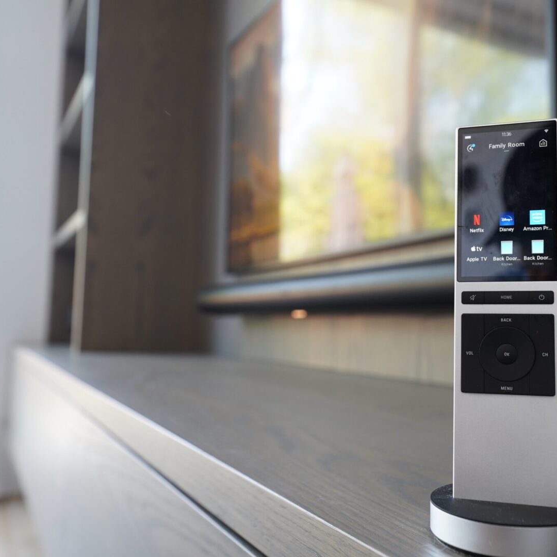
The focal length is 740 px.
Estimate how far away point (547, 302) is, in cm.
35.2
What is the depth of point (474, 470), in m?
0.359
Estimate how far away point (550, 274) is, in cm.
35.2
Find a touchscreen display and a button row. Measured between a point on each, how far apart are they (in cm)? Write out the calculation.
Touchscreen display: pixel (507, 201), depth ≈ 36.4 cm
Button row: pixel (509, 296), depth ≈ 35.9 cm
Offset across the image ≈ 4.6 cm
Depth offset = 36.4 - 35.9 = 0.5 cm
Total distance = sqrt(offset across the image^2 + depth offset^2) = sqrt(4.6^2 + 0.5^2) = 4.6 cm
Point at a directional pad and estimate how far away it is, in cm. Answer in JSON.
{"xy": [508, 354], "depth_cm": 35.5}
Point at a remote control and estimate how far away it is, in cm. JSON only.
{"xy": [509, 316], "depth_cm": 35.8}
